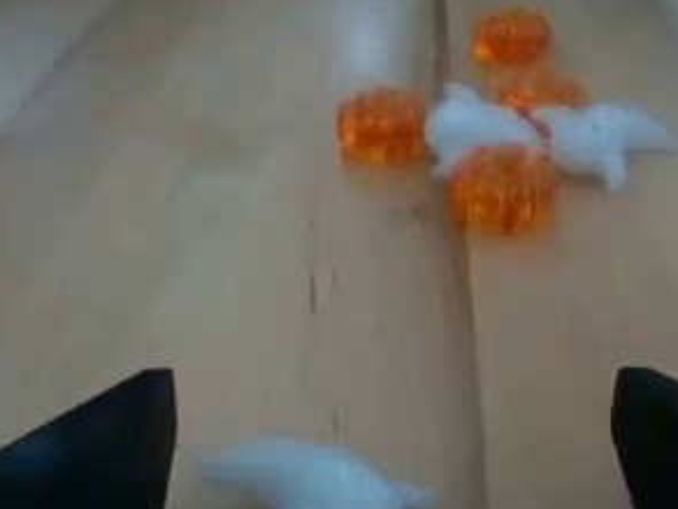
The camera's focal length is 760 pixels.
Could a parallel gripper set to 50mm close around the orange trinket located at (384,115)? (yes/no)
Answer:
yes
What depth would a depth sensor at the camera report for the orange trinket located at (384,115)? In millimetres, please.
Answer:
The orange trinket located at (384,115) sits about 194mm away.
